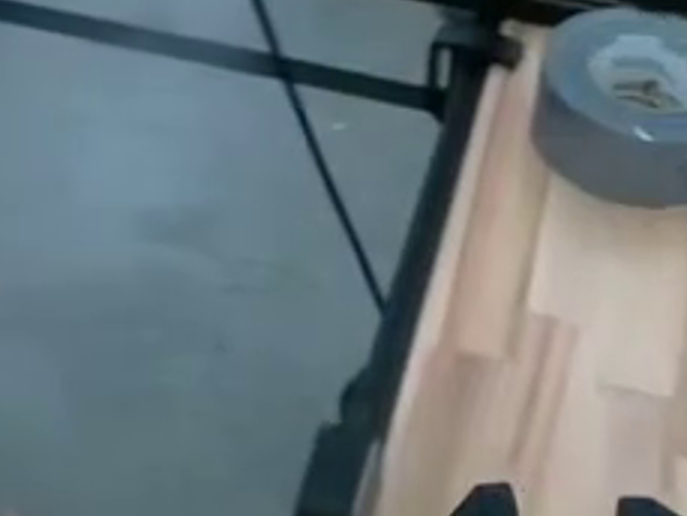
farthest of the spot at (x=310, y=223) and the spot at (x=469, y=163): the spot at (x=310, y=223)
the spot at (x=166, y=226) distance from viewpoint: 1.65 meters
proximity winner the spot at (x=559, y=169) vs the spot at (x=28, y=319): the spot at (x=559, y=169)
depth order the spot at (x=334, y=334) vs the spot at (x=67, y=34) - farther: the spot at (x=67, y=34)
